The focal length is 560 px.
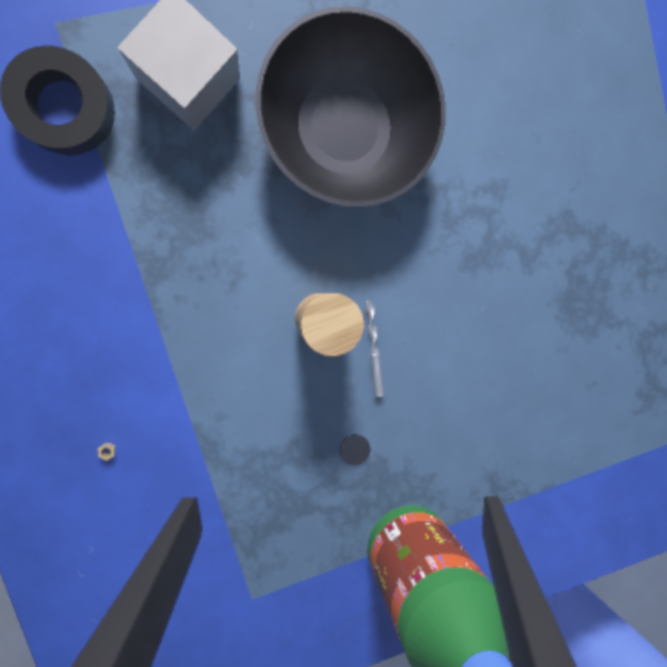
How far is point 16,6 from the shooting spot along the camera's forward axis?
366mm

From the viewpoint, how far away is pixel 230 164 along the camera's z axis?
1.269 feet

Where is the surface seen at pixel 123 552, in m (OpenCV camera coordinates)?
(-0.145, 0.153, 0.397)

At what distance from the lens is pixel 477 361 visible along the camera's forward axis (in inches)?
16.46

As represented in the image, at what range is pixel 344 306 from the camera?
0.330 meters

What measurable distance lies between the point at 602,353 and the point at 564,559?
0.565 feet

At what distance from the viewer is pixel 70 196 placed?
377 mm

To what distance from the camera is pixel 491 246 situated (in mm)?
413

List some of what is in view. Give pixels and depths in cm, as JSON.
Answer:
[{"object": "cylinder", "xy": [329, 322], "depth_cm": 33.0}, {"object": "bowl", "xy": [351, 105], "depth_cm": 39.0}, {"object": "block", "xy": [182, 59], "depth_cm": 33.4}, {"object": "bottle", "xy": [443, 612], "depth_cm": 29.4}, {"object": "coin", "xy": [354, 449], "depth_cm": 40.9}]

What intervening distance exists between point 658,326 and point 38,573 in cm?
49.7

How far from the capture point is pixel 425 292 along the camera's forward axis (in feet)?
1.343

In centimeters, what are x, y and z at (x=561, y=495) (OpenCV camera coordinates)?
(18.5, 13.1, 43.5)

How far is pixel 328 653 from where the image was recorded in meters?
0.420
